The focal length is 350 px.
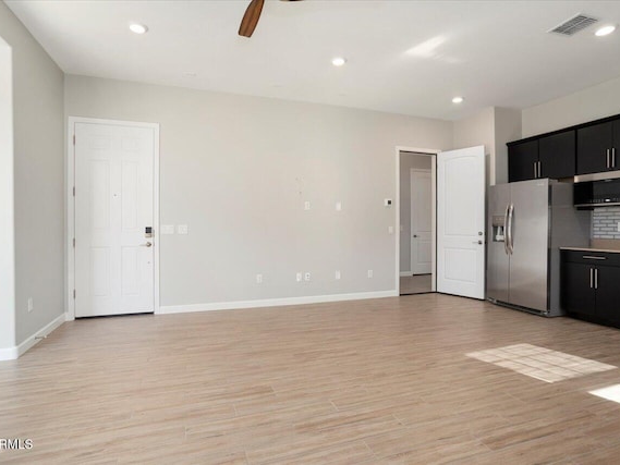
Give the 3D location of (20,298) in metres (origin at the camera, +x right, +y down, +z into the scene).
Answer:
(-2.60, 0.60, 3.12)

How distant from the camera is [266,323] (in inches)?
166

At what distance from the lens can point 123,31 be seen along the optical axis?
332 cm

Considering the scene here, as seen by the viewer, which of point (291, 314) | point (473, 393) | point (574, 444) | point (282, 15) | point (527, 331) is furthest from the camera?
point (291, 314)

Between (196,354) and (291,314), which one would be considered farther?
(291,314)

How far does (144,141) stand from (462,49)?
3.92 meters

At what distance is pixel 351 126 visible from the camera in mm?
5630

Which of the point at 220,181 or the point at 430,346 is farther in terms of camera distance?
the point at 220,181

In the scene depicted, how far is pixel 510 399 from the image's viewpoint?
7.83 feet

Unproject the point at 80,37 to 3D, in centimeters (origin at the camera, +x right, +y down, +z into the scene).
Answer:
(-226, -191, 342)

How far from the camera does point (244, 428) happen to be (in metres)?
2.01

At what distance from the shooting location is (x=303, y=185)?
17.5 ft

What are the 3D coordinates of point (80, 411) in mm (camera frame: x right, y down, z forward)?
(-1437, 1116, 2176)

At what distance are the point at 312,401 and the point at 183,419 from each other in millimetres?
806

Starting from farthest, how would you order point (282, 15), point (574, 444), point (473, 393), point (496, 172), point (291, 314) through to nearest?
point (496, 172)
point (291, 314)
point (282, 15)
point (473, 393)
point (574, 444)

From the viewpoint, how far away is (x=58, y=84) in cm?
409

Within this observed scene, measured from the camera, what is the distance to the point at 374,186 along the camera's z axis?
580 cm

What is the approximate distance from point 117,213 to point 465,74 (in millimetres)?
4708

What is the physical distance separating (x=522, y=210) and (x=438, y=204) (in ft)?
4.92

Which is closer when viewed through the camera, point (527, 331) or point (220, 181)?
point (527, 331)

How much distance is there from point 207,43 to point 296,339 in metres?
3.16

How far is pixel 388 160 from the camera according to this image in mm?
5883

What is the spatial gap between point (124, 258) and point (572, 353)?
197 inches
